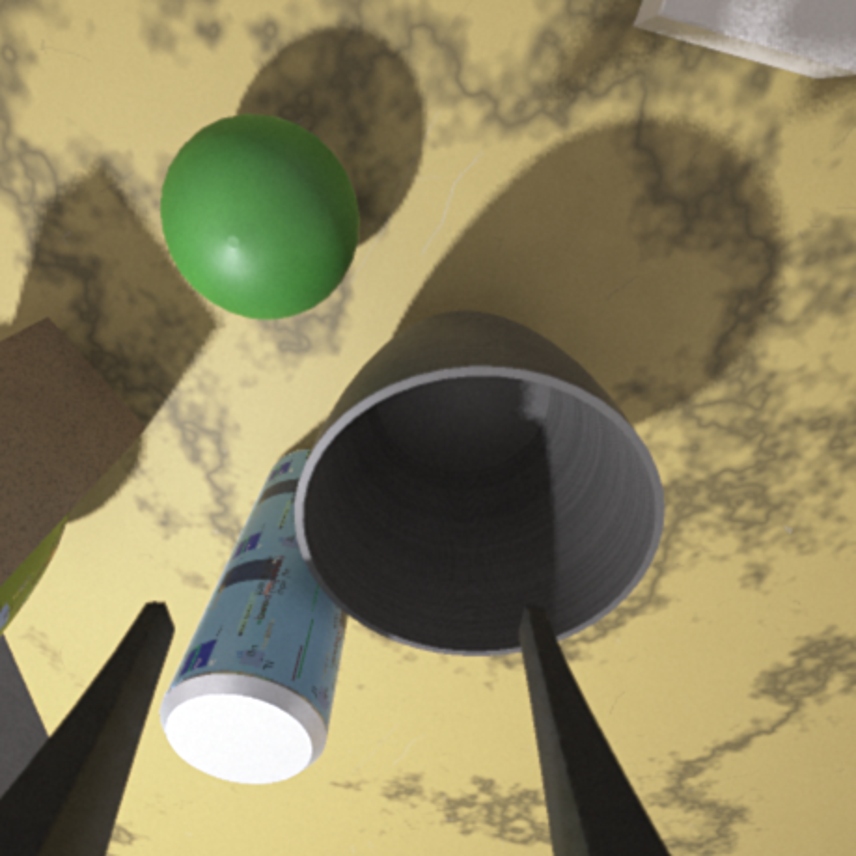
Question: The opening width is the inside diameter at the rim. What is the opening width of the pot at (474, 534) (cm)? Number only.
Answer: 10.8

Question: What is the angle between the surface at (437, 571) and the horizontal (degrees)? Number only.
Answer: 84

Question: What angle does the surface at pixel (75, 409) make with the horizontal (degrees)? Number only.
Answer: 90

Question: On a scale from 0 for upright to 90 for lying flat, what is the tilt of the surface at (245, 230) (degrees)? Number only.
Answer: 81

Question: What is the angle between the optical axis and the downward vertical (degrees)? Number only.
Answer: 29

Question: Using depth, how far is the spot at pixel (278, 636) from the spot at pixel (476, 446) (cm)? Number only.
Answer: 13.0

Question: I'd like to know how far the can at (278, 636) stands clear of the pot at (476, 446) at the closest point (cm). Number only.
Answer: 0.7

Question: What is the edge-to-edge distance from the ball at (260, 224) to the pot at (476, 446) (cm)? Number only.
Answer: 2.6

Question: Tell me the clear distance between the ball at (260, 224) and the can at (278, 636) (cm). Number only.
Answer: 7.7

